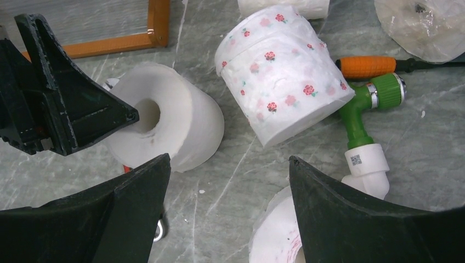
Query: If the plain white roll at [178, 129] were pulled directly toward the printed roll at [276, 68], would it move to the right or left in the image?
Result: Right.
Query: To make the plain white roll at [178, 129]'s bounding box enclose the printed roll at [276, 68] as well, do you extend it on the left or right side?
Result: Right.
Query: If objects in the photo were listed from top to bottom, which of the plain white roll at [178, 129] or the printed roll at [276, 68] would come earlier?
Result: The printed roll.
